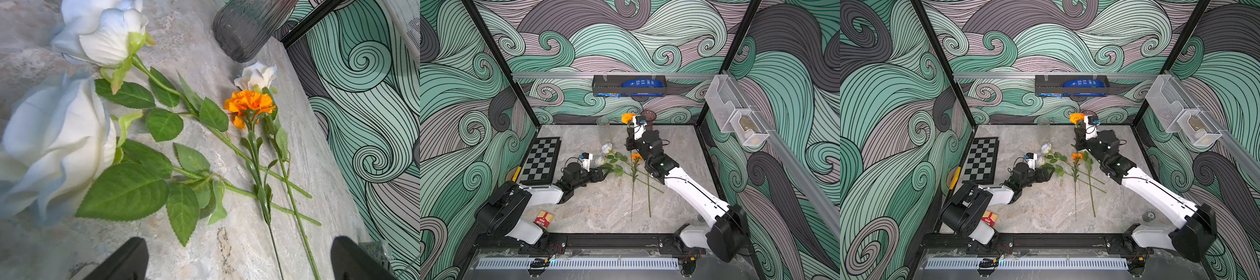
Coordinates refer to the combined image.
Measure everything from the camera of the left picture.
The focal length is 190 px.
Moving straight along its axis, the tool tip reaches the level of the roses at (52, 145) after 1.9 cm.
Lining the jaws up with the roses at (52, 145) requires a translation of 9.0 cm left and 4.2 cm up.
